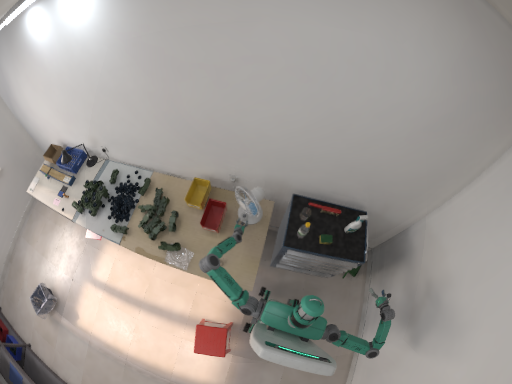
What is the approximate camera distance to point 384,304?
106.6 centimetres

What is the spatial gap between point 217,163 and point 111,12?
4.351 ft

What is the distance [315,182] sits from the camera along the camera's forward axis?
159.2 centimetres

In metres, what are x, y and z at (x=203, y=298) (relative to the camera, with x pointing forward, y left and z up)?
(2.173, 0.583, -1.182)

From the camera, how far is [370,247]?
2.432 meters

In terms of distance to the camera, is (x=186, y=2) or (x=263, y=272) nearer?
(x=186, y=2)

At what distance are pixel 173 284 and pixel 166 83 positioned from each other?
6.823ft

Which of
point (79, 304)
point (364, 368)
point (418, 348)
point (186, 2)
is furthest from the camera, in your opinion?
point (79, 304)

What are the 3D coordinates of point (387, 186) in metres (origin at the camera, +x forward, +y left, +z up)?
(1.390, -0.959, 0.040)

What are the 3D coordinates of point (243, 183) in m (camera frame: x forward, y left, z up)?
(1.867, 0.107, 0.073)

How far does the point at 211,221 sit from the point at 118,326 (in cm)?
185.5

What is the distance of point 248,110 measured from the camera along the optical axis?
1.166 metres

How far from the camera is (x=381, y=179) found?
1.348 m

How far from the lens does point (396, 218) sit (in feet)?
5.624

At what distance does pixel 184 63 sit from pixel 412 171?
5.012 feet

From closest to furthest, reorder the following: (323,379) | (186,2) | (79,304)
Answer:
(186,2) → (323,379) → (79,304)

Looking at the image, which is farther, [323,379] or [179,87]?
[323,379]

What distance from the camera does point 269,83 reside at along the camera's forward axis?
98.0 cm

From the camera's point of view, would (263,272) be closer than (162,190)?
No

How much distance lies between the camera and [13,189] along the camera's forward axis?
2.036m

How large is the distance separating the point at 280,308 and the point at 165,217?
4.004 ft

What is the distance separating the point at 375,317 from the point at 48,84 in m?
4.024

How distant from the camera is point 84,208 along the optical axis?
69.14 inches
